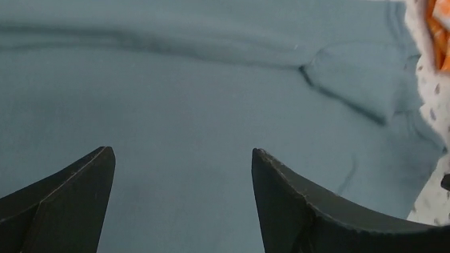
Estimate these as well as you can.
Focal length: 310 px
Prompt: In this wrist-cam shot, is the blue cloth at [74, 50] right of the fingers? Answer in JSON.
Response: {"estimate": false}

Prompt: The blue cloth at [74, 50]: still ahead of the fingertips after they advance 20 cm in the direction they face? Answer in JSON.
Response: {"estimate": false}

